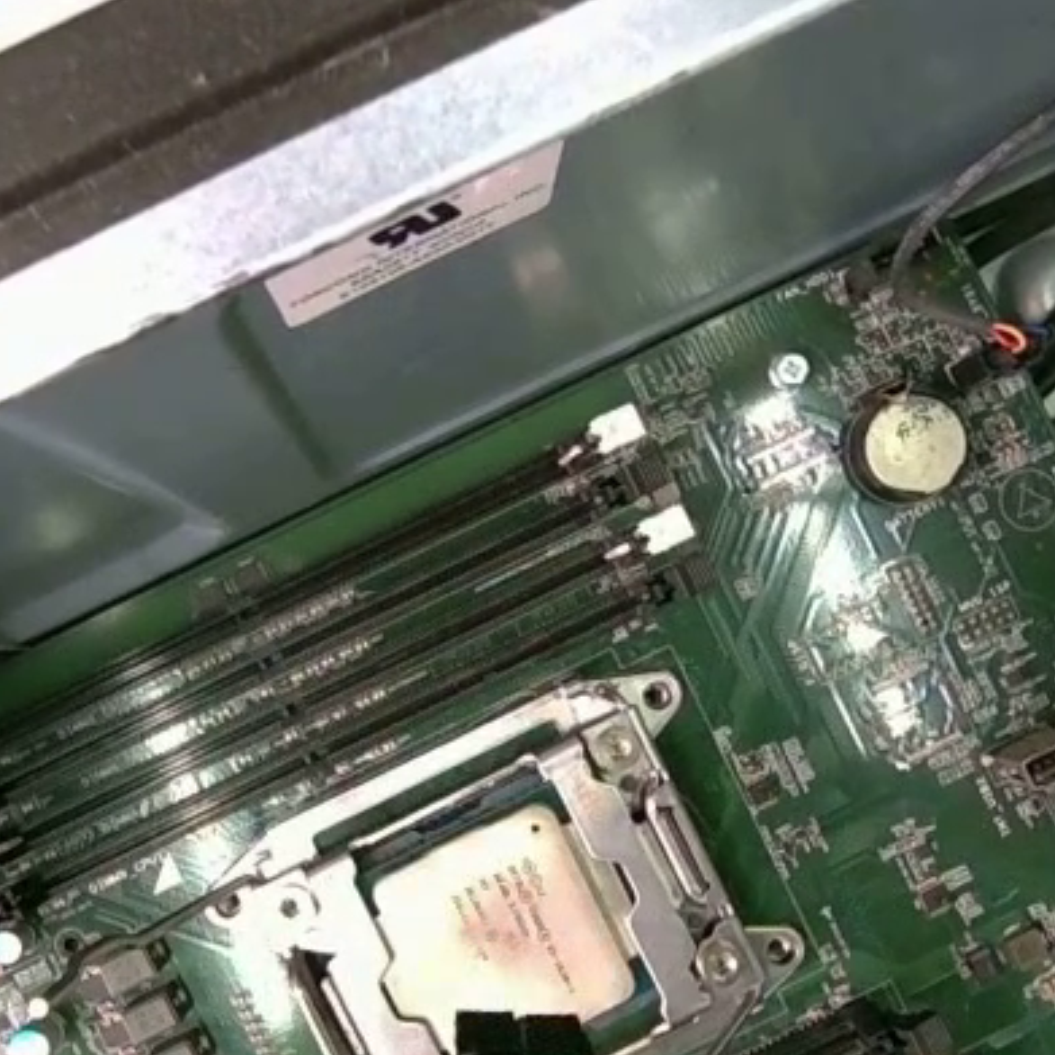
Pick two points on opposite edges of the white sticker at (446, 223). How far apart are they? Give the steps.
Actual size ≈ 3.0 cm
Endpoints: (278, 304), (558, 170)
Size in the image = √((558 - 278)² + (304 - 170)²) = 310 px
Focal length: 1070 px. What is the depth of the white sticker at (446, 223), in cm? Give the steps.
Depth = focal length × actual size / size in the image = 1070 × 3.0 / 310 = 10.4 cm
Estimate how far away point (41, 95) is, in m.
0.062
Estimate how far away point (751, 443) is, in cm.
21.2
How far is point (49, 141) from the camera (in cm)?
6.2
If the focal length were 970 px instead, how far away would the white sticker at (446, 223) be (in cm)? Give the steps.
Depth = focal length × actual size / size in the image = 970 × 3.0 / 310 = 9.4 cm
